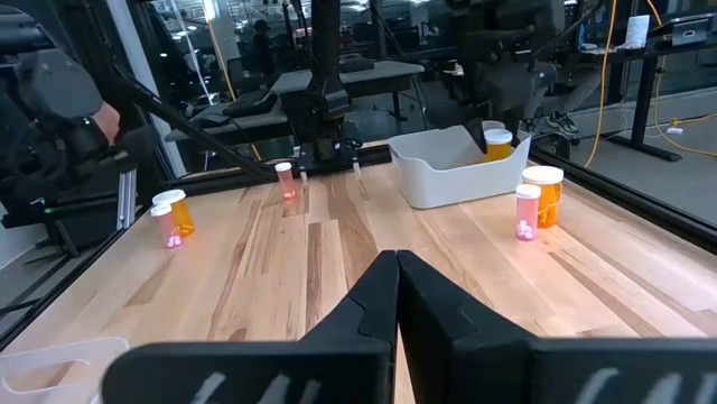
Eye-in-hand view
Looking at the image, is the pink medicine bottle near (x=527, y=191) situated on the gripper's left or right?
Hmm, right.

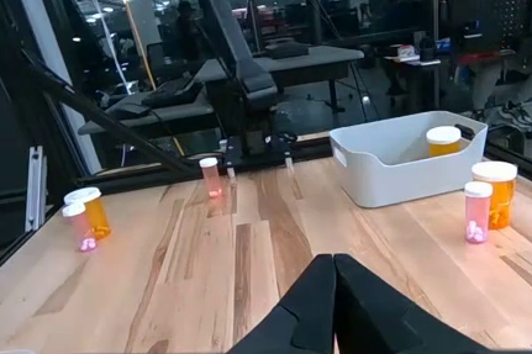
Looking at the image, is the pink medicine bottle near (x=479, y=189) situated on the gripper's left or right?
Hmm, right.

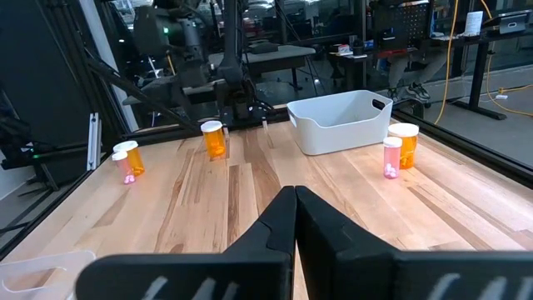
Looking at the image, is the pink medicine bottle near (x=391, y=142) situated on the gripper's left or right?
Hmm, right.

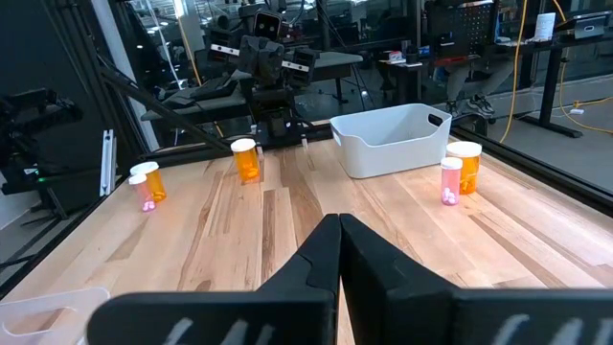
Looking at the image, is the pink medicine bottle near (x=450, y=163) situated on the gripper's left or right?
Hmm, right.

